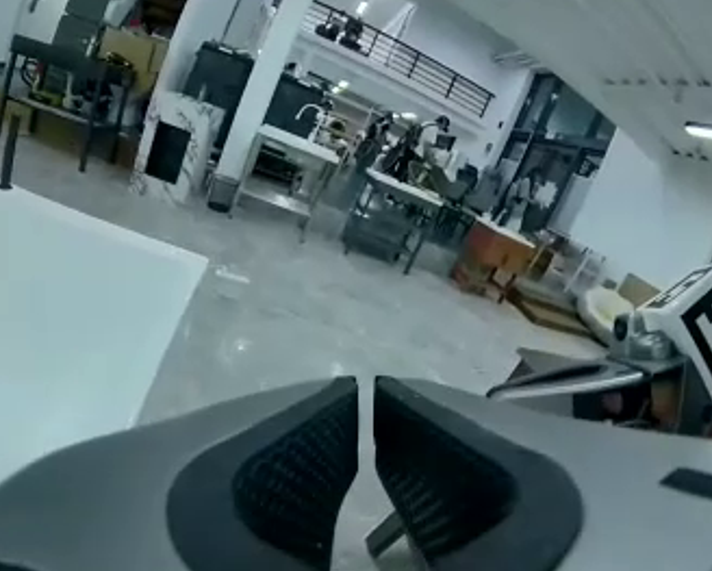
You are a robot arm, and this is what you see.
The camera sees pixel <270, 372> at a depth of 141 centimetres.
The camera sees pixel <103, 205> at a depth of 186 centimetres.
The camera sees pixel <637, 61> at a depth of 214 centimetres.
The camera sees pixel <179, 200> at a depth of 232 centimetres.
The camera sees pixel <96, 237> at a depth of 68 centimetres.
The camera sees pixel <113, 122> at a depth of 229 centimetres.
